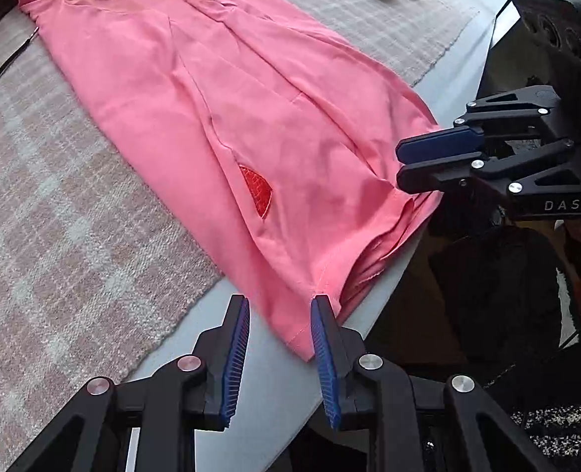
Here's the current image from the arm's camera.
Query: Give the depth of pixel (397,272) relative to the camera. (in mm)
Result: 188 mm
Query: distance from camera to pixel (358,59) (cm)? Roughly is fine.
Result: 25 cm
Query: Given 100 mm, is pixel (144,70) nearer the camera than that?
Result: no
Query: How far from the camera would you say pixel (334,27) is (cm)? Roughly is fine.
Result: 29 cm
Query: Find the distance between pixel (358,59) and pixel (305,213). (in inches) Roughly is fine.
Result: 7 in
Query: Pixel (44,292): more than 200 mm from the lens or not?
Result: no
